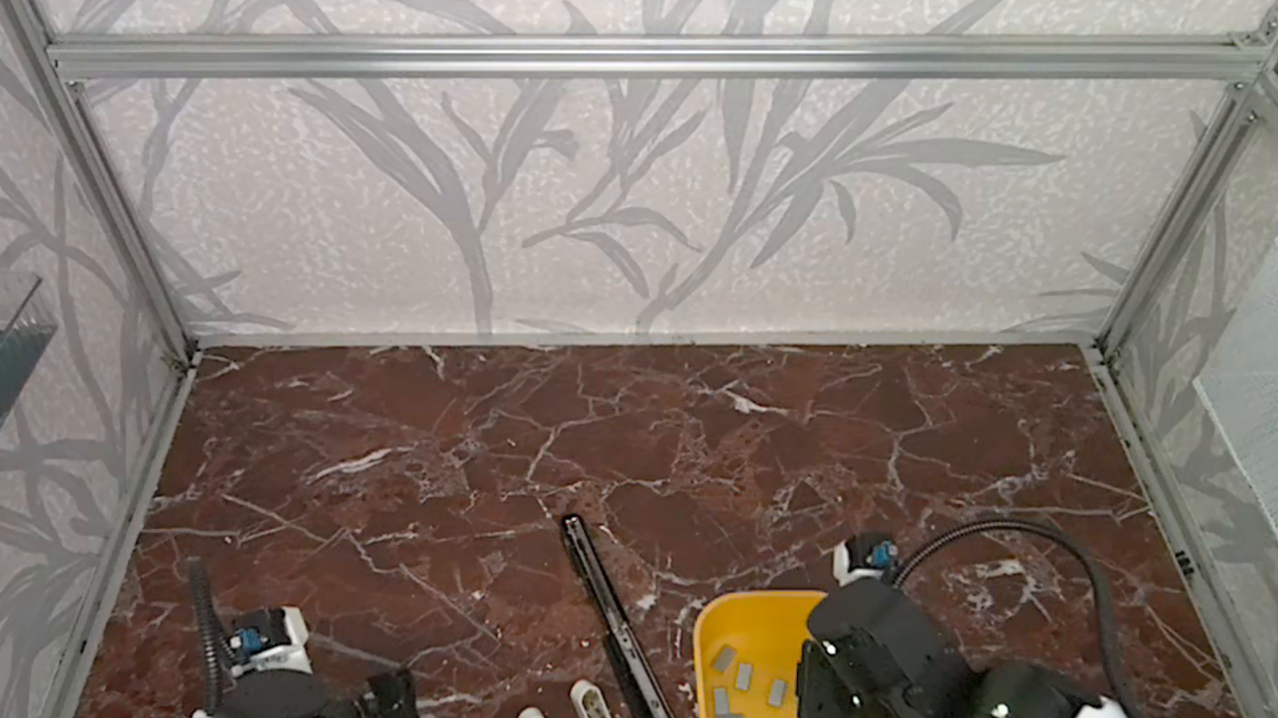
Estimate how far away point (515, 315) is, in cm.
125.2
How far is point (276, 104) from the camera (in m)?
1.020
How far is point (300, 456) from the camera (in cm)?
113.0
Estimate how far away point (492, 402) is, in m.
1.180
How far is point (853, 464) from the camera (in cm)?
111.8
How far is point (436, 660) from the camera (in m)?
0.966
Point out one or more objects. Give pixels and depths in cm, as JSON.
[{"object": "black stapler", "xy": [639, 684], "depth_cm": 91.7}, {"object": "aluminium frame crossbar", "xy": [1137, 56], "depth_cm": 97.0}]
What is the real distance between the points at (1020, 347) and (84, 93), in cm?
111.0
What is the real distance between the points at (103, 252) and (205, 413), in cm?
21.2
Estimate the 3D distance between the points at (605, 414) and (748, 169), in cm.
32.4
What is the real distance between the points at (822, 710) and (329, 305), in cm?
80.7
